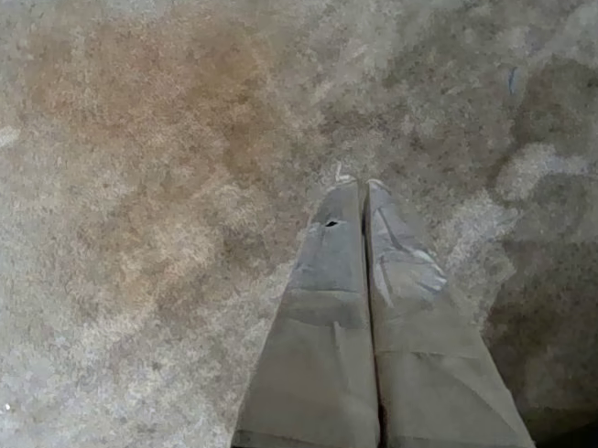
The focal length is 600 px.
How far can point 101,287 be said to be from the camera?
21.43 inches

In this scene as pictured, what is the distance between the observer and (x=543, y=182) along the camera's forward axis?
511 millimetres

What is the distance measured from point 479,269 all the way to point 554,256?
0.217 feet

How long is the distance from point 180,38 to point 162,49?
0.062 ft

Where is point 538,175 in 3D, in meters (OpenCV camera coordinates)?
(0.207, -0.042, 0.511)

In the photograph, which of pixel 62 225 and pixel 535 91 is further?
pixel 62 225

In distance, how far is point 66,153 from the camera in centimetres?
53.3

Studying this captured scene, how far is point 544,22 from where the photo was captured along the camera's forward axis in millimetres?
497

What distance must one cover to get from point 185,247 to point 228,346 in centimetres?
9.9

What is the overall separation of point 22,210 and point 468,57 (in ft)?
1.377

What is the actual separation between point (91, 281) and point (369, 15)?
1.127 ft

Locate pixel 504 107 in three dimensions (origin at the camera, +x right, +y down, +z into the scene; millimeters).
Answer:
(176, -100, 506)

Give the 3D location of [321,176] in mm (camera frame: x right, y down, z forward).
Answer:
(20, -41, 520)

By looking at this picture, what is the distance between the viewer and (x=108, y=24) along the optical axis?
51.8 centimetres

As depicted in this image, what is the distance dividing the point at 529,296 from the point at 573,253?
0.053 metres

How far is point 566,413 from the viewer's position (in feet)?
1.744

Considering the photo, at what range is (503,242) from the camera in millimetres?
518

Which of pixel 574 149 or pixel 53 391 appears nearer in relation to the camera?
pixel 574 149

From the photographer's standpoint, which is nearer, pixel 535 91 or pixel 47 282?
pixel 535 91

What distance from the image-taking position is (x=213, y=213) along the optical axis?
20.88 inches

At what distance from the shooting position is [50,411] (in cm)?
56.2
